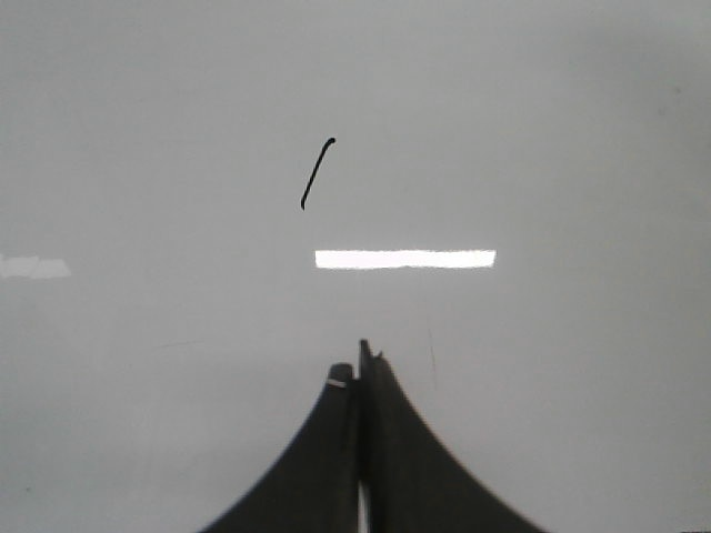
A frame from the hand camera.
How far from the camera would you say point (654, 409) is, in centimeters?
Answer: 35.9 cm
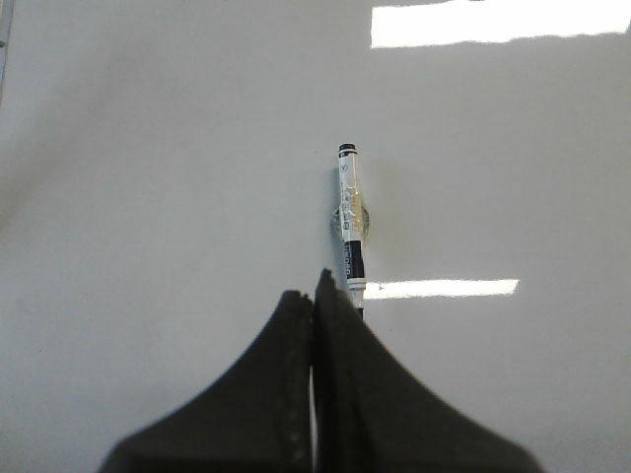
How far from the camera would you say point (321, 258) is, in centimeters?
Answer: 38.7 cm
